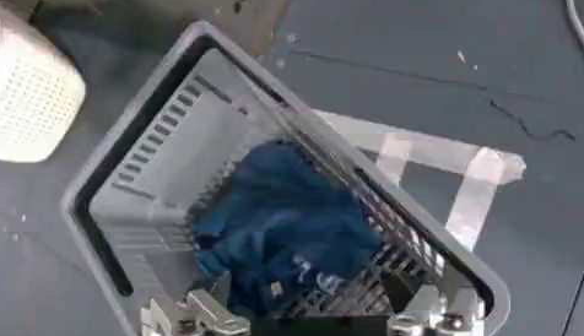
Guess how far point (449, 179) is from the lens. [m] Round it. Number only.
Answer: 0.53
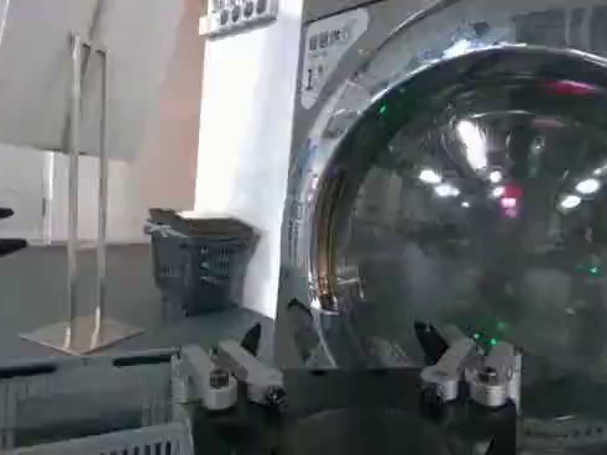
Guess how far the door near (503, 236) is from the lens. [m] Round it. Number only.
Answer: 0.47
